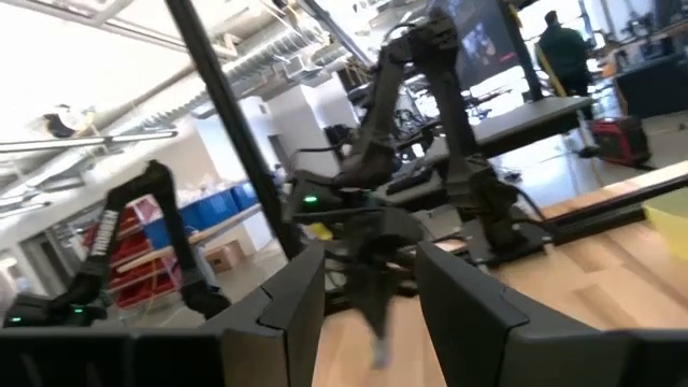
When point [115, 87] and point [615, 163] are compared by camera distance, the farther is point [115, 87].
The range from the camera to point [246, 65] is 454 centimetres.
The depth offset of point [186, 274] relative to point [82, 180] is -403 centimetres.
